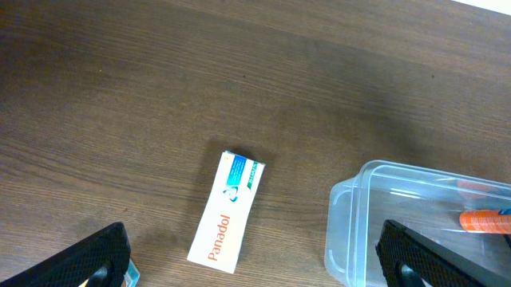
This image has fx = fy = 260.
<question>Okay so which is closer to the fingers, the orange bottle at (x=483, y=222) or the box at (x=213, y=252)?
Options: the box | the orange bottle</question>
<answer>the box</answer>
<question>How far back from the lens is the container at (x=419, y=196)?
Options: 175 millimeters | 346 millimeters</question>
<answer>346 millimeters</answer>
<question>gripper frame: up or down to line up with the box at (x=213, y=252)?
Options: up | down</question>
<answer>down</answer>
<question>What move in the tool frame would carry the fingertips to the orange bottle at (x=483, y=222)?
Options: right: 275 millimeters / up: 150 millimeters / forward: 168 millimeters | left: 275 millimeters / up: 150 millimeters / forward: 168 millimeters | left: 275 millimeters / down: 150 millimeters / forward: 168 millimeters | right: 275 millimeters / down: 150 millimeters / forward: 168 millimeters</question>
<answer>right: 275 millimeters / down: 150 millimeters / forward: 168 millimeters</answer>
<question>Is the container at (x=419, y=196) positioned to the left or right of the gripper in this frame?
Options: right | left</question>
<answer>right</answer>
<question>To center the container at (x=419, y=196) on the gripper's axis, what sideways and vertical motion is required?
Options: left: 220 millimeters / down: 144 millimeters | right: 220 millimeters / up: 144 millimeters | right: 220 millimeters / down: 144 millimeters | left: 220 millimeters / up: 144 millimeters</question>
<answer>right: 220 millimeters / down: 144 millimeters</answer>
